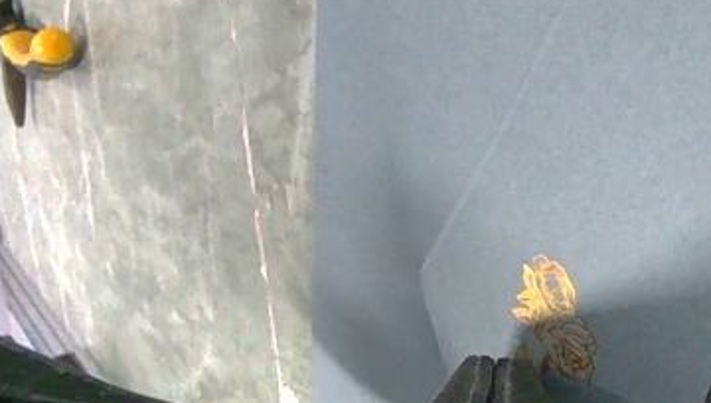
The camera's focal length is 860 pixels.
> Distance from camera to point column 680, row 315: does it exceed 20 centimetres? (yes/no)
No
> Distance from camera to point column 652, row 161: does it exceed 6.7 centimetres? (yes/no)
Yes
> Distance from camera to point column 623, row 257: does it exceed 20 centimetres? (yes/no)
No
